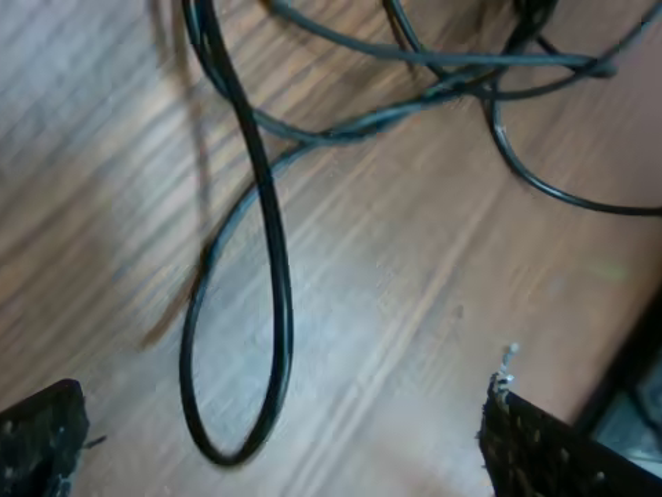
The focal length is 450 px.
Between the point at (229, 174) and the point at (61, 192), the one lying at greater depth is the point at (229, 174).
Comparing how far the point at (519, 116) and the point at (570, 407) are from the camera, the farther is the point at (570, 407).
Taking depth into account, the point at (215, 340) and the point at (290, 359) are 0.040 metres apart.
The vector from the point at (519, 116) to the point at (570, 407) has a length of 0.230 metres.
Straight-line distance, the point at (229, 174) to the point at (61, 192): 0.063 metres.
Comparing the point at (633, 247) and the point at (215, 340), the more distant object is the point at (633, 247).
